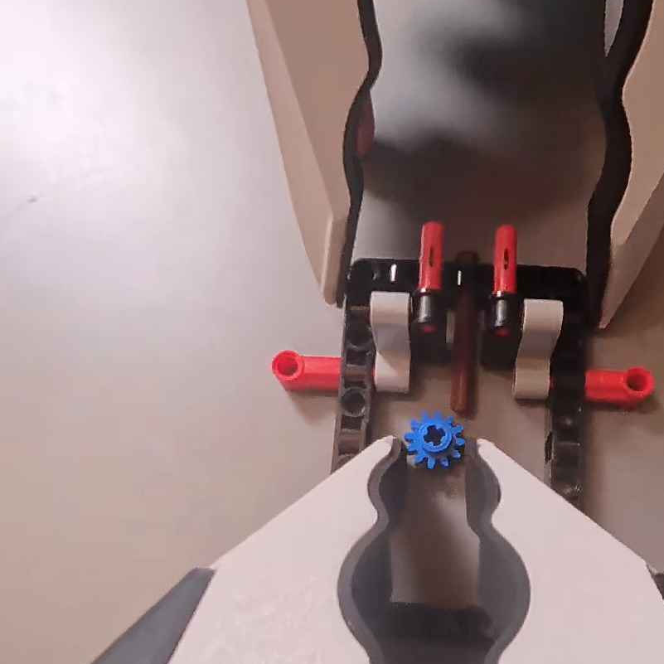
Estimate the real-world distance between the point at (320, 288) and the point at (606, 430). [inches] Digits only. 3.1
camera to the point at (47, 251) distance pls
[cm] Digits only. 19.2
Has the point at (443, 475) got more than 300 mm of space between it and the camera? no
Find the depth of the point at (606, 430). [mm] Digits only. 149
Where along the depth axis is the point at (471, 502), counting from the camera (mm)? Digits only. 121
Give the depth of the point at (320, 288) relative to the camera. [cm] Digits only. 17.7
